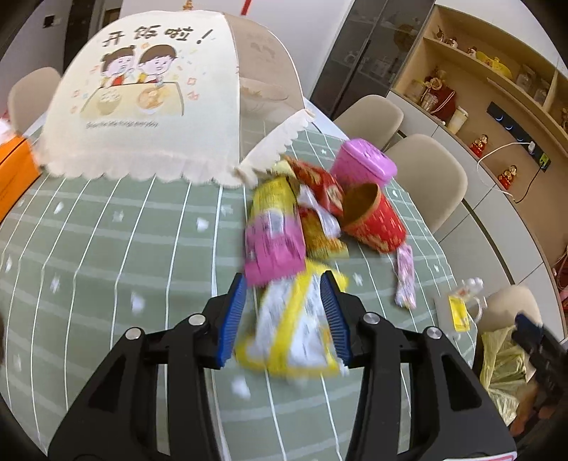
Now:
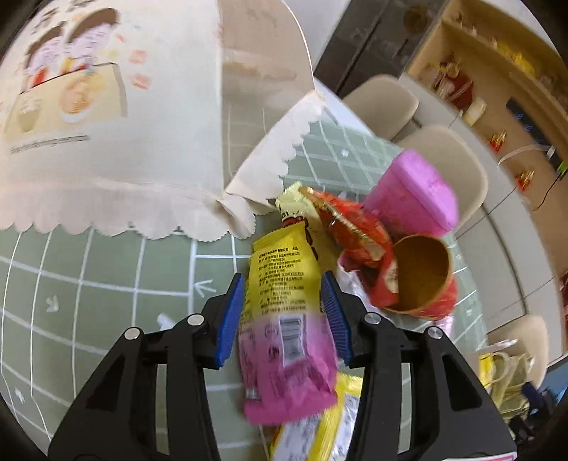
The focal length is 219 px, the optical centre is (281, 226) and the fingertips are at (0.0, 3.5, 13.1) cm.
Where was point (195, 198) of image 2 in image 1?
[222, 166]
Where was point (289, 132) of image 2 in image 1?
[282, 136]
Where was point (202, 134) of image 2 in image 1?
[228, 130]
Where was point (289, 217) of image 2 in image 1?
[278, 175]
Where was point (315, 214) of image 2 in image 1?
[292, 173]
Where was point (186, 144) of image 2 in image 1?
[219, 135]
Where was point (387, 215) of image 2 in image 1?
[341, 175]
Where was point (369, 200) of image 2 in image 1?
[331, 169]
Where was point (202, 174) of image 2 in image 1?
[227, 152]
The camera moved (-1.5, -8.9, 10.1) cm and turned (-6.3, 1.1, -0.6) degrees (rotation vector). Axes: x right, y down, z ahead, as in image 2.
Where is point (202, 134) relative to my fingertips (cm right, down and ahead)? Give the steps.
Match in image 1: (228, 130)
Lens distortion: too large to triangulate
Depth: about 14.5 cm
Right of the camera: about -5.9 cm
Down from the camera: about -6.9 cm
Offset = (right, down, depth) - fingertips = (-5.9, -6.9, 14.5) - (0.0, 3.5, 13.1) = (-5.9, -10.4, 1.4) cm
Between the fingers? no
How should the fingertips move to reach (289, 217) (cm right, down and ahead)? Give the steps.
Match in image 1: (278, 175)
Lens distortion: small
Corrected for the turn = (278, 175) rotated by (6.3, -1.1, 0.6) degrees = (274, 149)
Parallax in y = 149 - 217 = -68 px
Pixels from centre = 149 - 226 = -77 px
Depth = (focal length * move down - pixels from centre * move ahead) / parallax = (219 * (-8.9) - (-77) * 10.1) / (-68) = (-1949.1 - (-777.7)) / (-68) = -1171.4 / (-68) = 17.2 cm
Right of the camera = (x - centre x) * depth / focal length = (289 - 281) * 17.2 / 219 = 0.6 cm
Down from the camera = (y - centre y) * depth / focal length = (217 - 226) * 17.2 / 219 = -0.7 cm
Offset = (right, down, depth) - fingertips = (0.6, -0.7, 17.2) - (0.0, 3.5, 13.1) = (0.6, -4.2, 4.1) cm
Between the fingers? no
